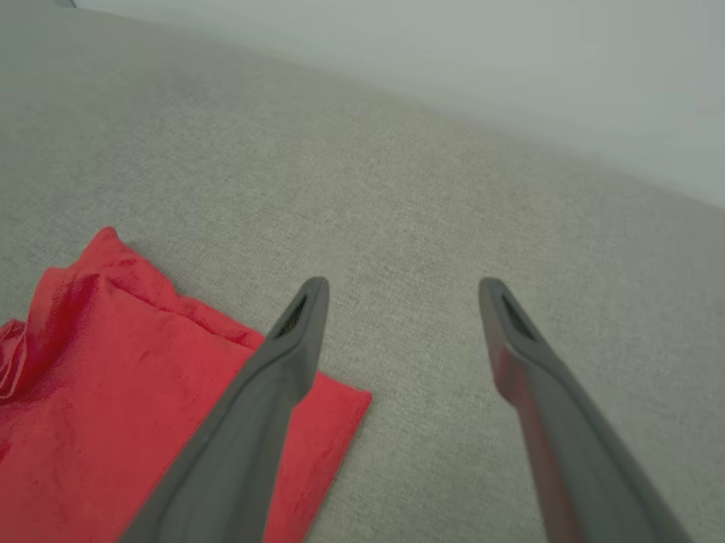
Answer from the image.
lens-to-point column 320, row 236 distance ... 304 mm.
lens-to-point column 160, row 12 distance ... 704 mm.
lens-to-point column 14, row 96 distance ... 411 mm.
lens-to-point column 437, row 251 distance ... 297 mm.
